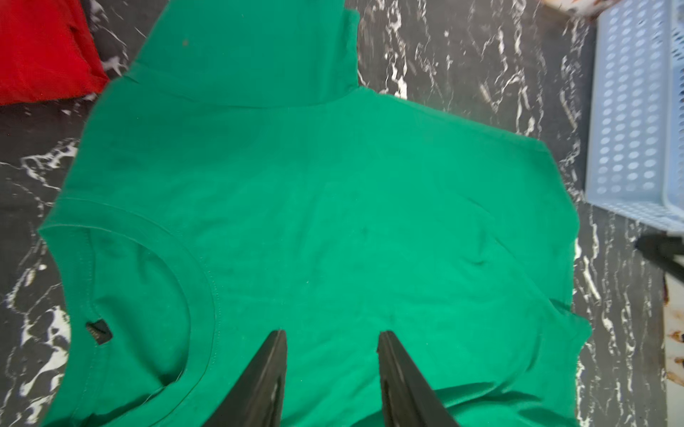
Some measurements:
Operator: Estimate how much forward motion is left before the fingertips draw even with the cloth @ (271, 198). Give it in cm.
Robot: 14.2 centimeters
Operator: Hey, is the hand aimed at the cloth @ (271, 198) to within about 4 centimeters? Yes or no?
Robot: No
